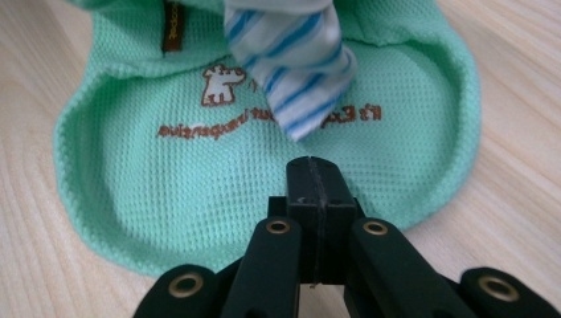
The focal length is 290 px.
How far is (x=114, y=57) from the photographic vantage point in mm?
136

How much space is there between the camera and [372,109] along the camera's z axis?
125 mm

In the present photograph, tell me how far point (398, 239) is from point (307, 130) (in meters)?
0.052

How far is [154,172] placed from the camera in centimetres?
11.8

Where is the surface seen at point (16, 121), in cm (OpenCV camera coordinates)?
(-12.5, -1.8, 13.6)

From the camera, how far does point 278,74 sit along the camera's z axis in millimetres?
109

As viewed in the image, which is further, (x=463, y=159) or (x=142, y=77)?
(x=142, y=77)

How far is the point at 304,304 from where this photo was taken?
0.095 m

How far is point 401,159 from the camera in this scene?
0.116 m

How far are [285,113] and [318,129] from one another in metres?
0.017

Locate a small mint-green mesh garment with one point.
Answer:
[252,166]

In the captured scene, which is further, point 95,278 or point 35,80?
point 35,80

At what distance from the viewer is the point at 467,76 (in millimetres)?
122

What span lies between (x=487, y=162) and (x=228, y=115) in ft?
0.351

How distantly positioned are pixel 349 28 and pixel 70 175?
5.50 inches

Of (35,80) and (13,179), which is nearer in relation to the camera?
(13,179)

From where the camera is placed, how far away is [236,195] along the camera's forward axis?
0.100m

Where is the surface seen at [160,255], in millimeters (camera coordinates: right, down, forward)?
(-40, 32, 96)
